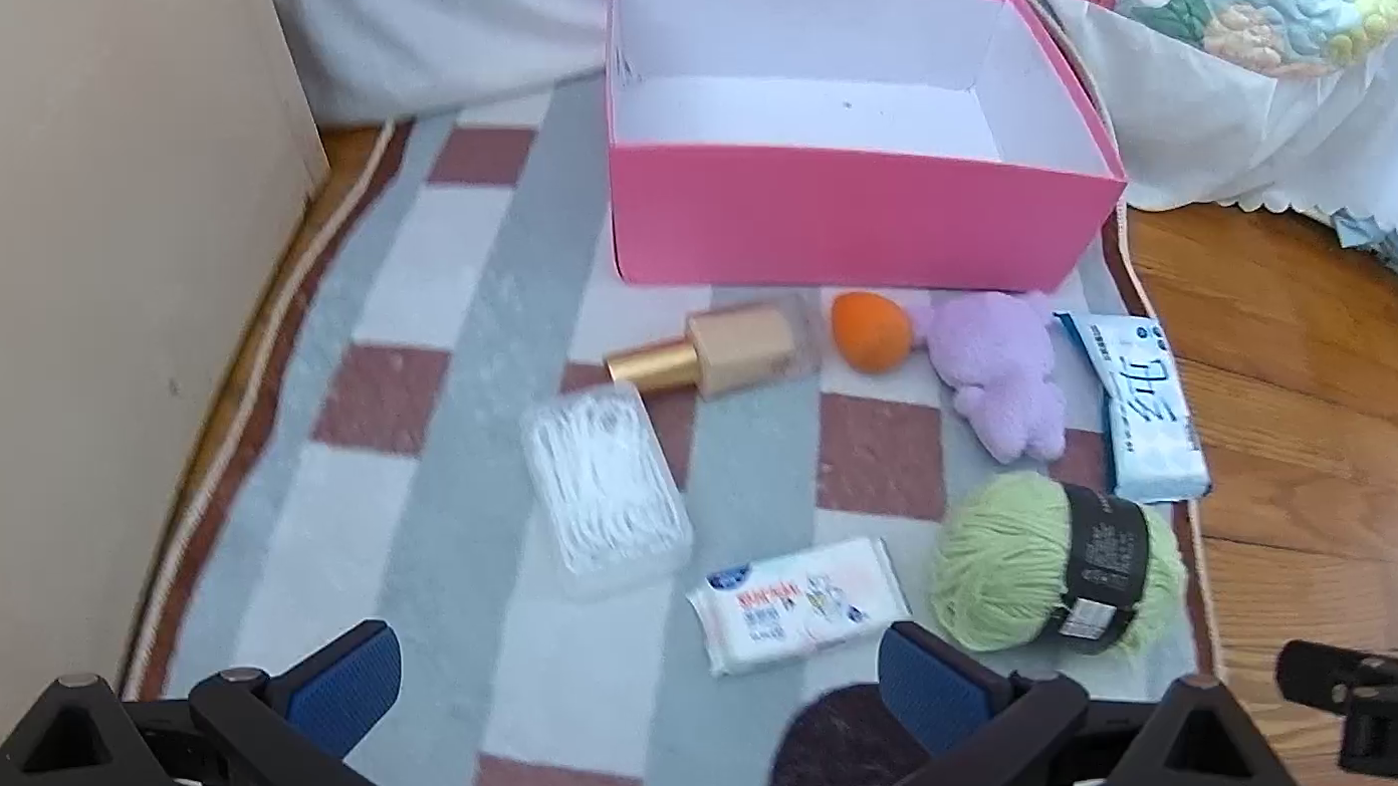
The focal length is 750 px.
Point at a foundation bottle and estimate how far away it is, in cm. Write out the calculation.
Position in the image: (714, 352)
Endpoints: (704, 311), (724, 392)
Apparent span = √((724 − 704)² + (392 − 311)²) = 83 px
Real span ≈ 4.3 cm
Distance = focal length × real span / apparent span = 750 × 4.3 / 83 = 38.9 cm
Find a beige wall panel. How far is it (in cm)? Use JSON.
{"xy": [42, 235], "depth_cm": 24.1}
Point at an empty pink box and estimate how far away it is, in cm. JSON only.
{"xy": [835, 221], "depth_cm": 37.4}
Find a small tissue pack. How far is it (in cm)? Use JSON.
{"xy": [794, 603], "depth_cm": 31.4}
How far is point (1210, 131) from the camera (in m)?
0.395
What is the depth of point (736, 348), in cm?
37.1
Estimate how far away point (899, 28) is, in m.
0.454
